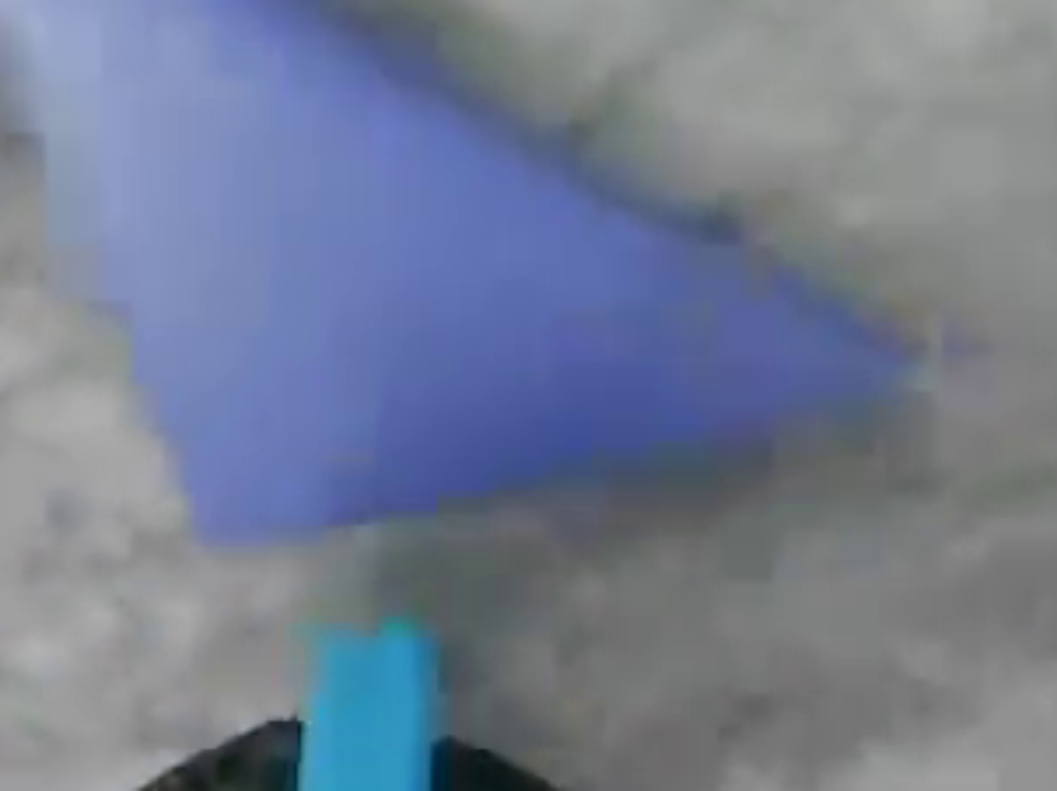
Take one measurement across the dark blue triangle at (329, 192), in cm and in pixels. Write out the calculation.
True size ≈ 3.2 cm
Opposite edges: (165, 440), (422, 52)
Size in the image = √((422 - 165)² + (440 - 52)²) = 465 px
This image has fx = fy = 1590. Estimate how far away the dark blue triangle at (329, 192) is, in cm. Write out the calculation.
Distance from the camera = focal length × true size / size in the image = 1590 × 3.2 / 465 = 10.9 cm
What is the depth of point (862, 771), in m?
0.127
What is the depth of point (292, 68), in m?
0.100
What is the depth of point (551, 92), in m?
0.101
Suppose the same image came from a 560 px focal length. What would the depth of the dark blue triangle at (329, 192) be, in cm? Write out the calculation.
Distance from the camera = focal length × true size / size in the image = 560 × 3.2 / 465 = 3.9 cm
